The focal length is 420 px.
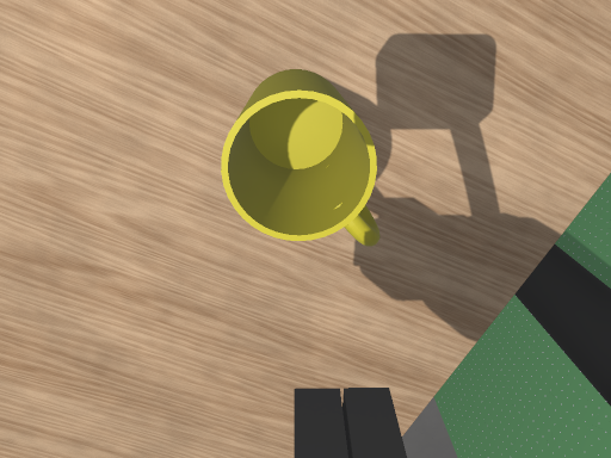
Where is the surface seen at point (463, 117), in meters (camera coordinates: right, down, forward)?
(0.106, -0.075, 0.283)

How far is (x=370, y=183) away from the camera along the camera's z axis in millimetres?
186

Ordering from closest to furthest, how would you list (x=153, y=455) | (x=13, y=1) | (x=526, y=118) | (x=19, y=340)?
1. (x=13, y=1)
2. (x=526, y=118)
3. (x=19, y=340)
4. (x=153, y=455)

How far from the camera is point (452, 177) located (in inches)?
11.84

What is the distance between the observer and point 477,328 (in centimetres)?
35.9

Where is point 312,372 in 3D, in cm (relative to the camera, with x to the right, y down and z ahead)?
(0.6, 12.7, 37.3)

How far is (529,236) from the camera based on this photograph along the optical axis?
1.060 ft

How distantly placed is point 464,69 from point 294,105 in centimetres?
11.1

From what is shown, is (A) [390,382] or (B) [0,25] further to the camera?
(A) [390,382]

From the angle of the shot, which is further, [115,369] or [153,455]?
[153,455]

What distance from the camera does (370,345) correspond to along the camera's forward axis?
36.2 centimetres

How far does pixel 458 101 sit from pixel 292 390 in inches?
10.84

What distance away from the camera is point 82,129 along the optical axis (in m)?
0.278

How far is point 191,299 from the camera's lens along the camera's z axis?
33.7cm

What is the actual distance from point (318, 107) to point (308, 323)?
175 millimetres

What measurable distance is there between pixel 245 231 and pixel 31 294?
17.6cm

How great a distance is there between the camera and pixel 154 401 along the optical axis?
0.381m

